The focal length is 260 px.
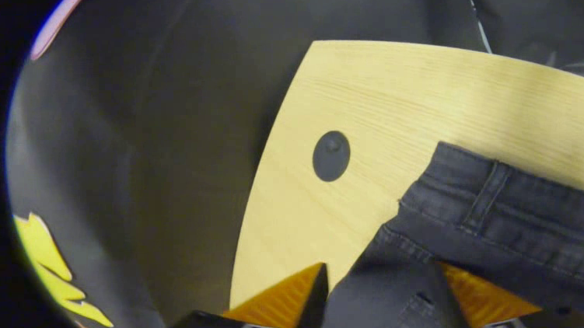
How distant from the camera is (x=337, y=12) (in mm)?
305

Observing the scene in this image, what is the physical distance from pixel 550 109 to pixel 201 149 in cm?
37.5

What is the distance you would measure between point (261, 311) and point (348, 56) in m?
0.29

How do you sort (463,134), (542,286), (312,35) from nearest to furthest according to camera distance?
(542,286) < (463,134) < (312,35)

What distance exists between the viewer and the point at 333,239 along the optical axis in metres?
0.25

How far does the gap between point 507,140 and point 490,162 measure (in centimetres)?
2.4

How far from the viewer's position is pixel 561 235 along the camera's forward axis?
2.59 inches

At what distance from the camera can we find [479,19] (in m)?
0.40

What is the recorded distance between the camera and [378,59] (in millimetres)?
229

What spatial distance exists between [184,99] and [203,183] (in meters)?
0.14

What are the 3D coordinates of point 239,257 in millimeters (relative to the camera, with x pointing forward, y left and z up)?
(443, 113, -196)

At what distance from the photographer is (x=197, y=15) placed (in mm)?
240

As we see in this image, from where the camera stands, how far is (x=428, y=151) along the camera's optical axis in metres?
0.17

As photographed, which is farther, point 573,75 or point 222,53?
point 222,53

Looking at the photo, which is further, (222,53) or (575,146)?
(222,53)

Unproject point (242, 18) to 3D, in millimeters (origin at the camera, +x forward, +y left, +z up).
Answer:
(272, 83, 209)

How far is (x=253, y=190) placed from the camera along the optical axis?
41.1cm

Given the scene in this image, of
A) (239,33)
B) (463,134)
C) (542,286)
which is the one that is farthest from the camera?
(239,33)

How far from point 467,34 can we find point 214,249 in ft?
2.48

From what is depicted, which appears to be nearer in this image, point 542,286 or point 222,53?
point 542,286

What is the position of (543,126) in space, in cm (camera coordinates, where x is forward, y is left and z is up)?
(9.4, -15.3, 2.9)

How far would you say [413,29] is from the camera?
0.32 m

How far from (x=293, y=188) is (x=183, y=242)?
0.726ft
